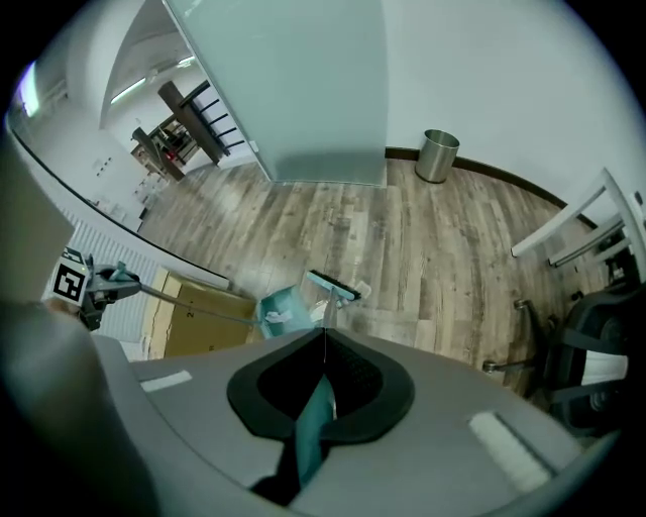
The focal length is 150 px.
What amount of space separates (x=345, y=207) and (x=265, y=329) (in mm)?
811

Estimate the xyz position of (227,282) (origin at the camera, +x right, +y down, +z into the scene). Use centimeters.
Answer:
(-62.9, 17.6, 86.9)

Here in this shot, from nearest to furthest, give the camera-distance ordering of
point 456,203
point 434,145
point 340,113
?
1. point 340,113
2. point 434,145
3. point 456,203

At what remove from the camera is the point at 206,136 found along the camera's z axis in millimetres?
1229

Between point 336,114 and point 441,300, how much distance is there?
1.036 meters

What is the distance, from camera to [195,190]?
5.197 ft

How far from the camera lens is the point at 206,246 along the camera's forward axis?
3.497ft

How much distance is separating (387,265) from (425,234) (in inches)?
11.47

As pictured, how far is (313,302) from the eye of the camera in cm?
73.2

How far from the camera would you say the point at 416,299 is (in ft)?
2.090

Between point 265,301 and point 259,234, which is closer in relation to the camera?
point 265,301

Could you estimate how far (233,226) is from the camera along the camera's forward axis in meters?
1.075

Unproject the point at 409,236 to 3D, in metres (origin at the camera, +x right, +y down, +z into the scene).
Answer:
(0.454, -0.098, 0.765)

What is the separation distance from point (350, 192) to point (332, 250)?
44.0 centimetres

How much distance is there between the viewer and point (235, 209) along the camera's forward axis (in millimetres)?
1156

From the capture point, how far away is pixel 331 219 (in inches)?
35.64

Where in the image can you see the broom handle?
(308,445)

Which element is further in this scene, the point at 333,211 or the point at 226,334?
the point at 333,211
